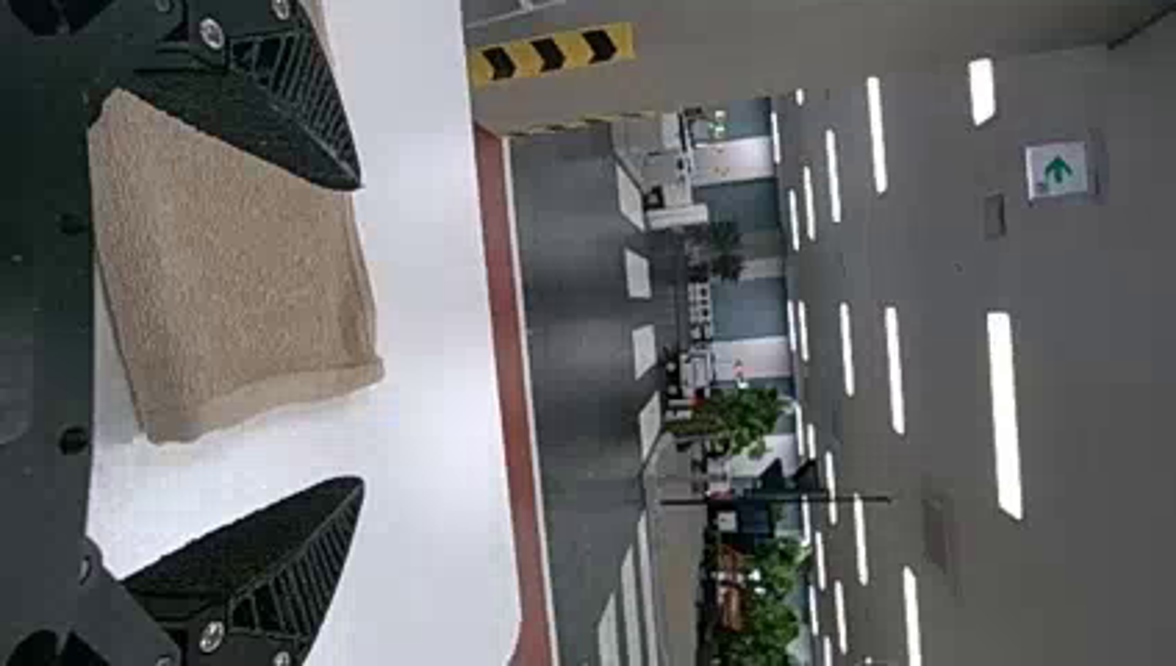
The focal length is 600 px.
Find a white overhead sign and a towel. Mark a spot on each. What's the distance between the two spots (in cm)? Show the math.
White overhead sign: pixel (1055, 159), depth: about 262.2 cm
Towel: pixel (231, 256), depth: about 29.3 cm
Gap across the image: about 230.7 cm
Depth gap = 262.2 - 29.3 = 232.9 cm
Total distance = sqrt(gap across the image^2 + depth gap^2) = sqrt(230.7^2 + 232.9^2) = 327.8 cm
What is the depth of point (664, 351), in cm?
957.1
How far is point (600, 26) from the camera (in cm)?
211.0
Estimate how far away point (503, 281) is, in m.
3.030
